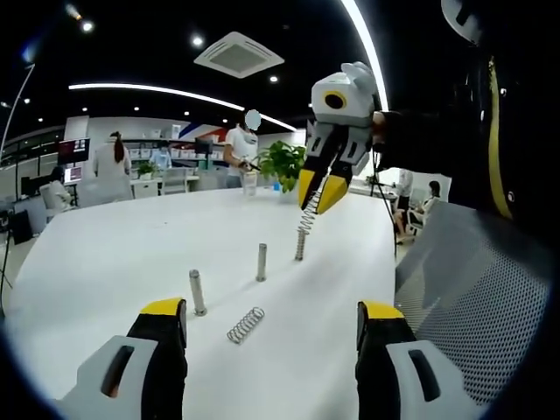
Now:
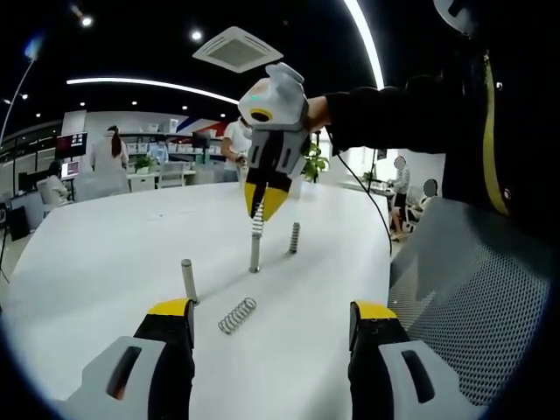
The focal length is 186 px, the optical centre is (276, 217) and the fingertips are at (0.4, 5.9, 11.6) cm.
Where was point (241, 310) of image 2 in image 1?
[249, 319]
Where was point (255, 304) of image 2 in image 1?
[263, 313]
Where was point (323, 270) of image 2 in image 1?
[329, 277]
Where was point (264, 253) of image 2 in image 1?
[271, 261]
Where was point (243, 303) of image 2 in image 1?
[251, 312]
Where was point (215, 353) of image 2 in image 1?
[224, 362]
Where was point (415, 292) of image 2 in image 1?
[420, 297]
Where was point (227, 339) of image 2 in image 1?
[236, 348]
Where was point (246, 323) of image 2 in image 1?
[254, 332]
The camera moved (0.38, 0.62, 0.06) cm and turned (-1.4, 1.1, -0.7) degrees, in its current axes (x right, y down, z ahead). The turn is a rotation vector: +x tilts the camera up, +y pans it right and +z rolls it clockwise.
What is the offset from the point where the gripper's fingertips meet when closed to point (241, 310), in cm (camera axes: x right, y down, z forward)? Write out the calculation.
Same point in image 1: (249, 319)
Lens distortion: too large to triangulate
Depth ≈ 18.5 cm
Right of the camera ≈ -4.0 cm
Down from the camera ≈ 10.3 cm
From the fingertips = (right, down, depth) − fingertips = (-4.0, 10.3, 18.5) − (0.4, 5.9, 11.6) = (-4.4, 4.4, 6.9) cm
Is that point where the fingertips would close? no
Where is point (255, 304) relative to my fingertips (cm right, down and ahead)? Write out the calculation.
Same point in image 1: (263, 313)
Lens distortion: small
With the camera's turn undone = (263, 313) rotated by (1.4, -1.1, 0.7) degrees = (258, 307)
Disparity in x = 258 − 255 = 3 px, too small to triangulate
Depth ≈ 19.8 cm
Right of the camera ≈ -2.5 cm
Down from the camera ≈ 10.1 cm
From the fingertips = (right, down, depth) − fingertips = (-2.5, 10.1, 19.8) − (0.4, 5.9, 11.6) = (-2.9, 4.2, 8.2) cm
Is that point where the fingertips would close? no
